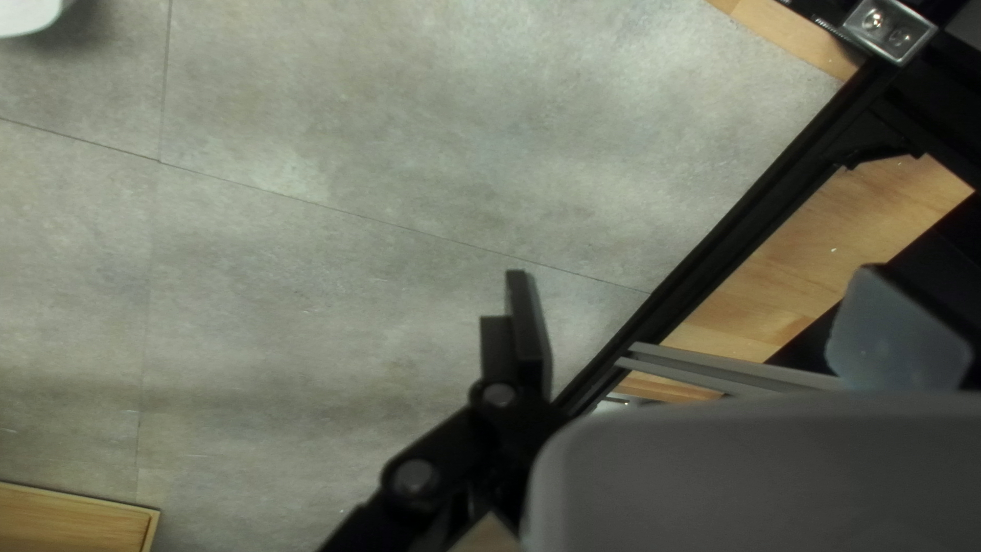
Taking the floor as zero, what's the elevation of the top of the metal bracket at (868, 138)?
Its top is 46 millimeters up.

